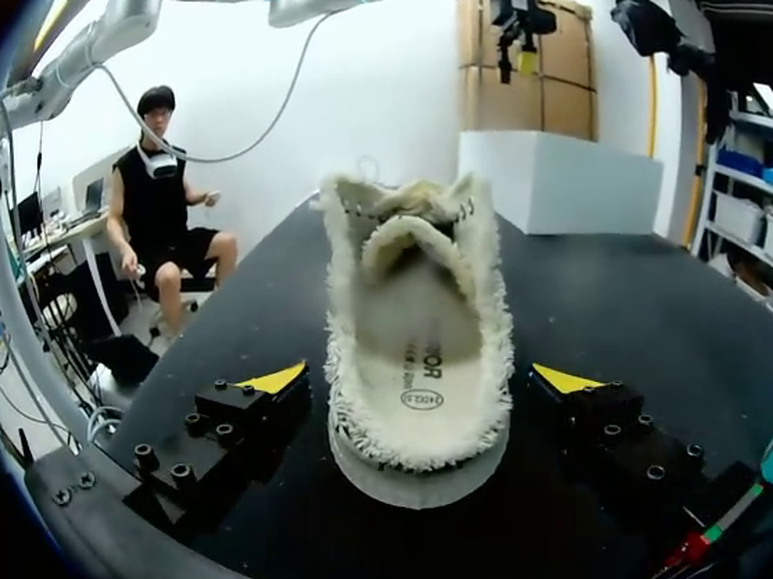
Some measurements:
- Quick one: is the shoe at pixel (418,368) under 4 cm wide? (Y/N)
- N.
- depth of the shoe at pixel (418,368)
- 13.1 cm.
